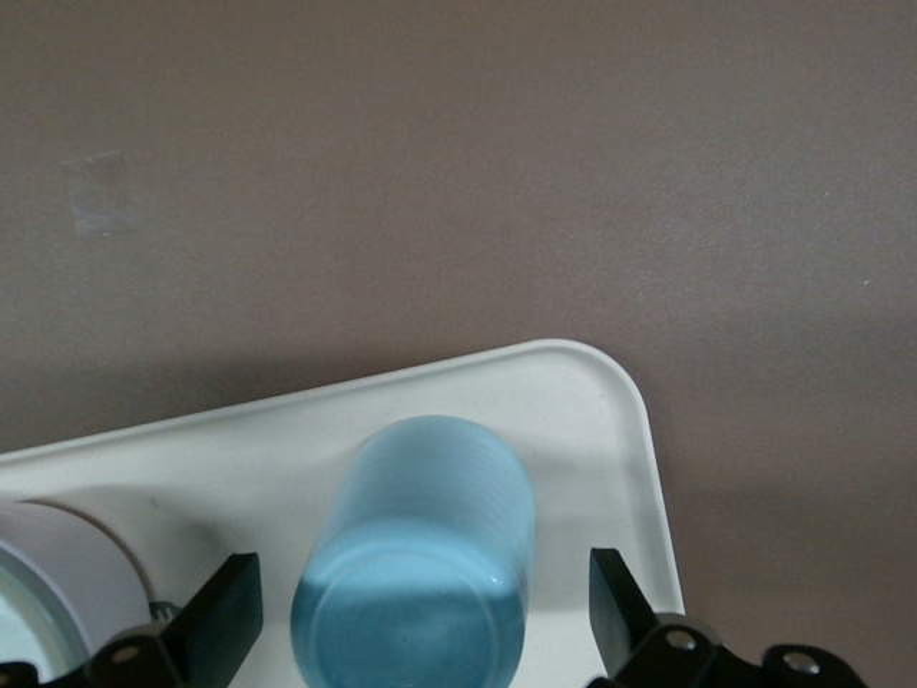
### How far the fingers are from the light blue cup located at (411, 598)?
4.3 cm.

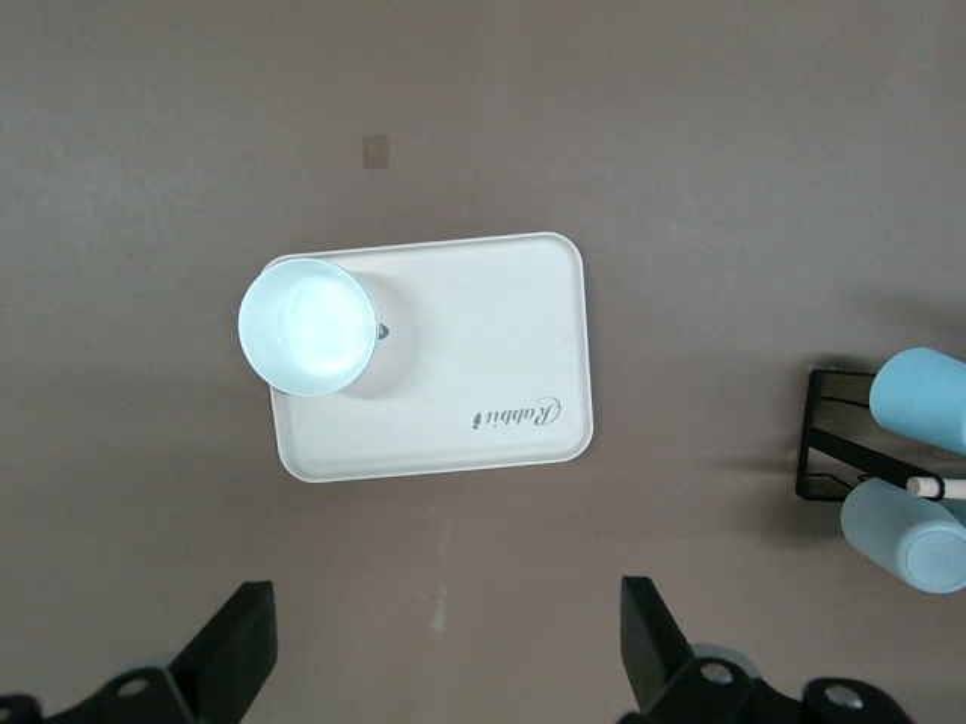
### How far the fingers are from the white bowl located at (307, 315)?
42.0 cm.

